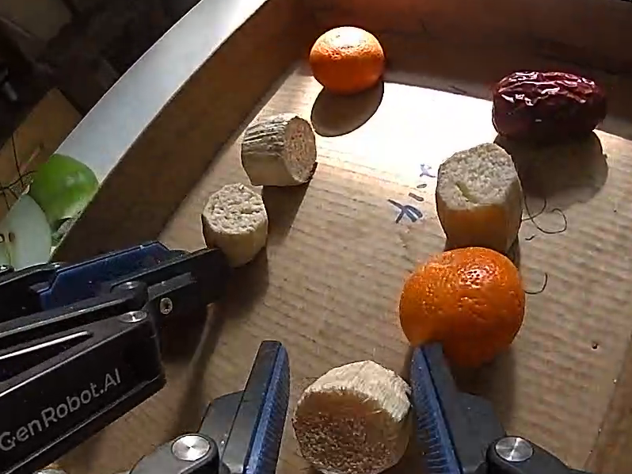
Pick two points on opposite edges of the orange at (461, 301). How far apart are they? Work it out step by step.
True size ≈ 3.3 cm
Edge pixels: (411, 275), (517, 331)
Size in the image = √((517 − 411)² + (331 − 275)²) = 120 px
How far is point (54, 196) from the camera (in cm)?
23.1
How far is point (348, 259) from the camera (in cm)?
17.2
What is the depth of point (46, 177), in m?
0.232
